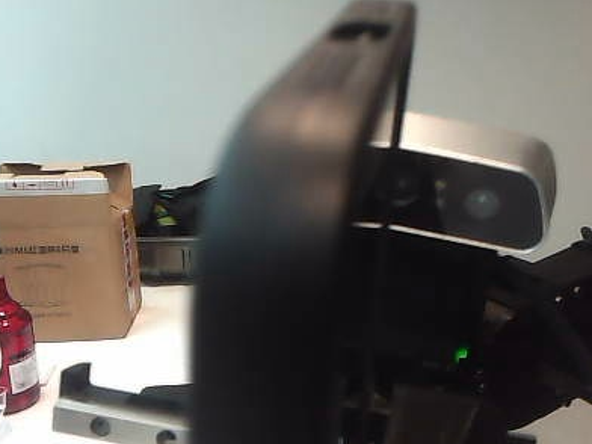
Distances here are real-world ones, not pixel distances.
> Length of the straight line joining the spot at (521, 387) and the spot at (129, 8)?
156 centimetres
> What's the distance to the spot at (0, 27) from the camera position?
165 centimetres
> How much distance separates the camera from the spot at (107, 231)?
117 centimetres
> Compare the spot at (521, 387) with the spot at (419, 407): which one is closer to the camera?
The spot at (419, 407)
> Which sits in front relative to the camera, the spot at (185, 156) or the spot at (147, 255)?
The spot at (147, 255)
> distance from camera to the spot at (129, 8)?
165 centimetres
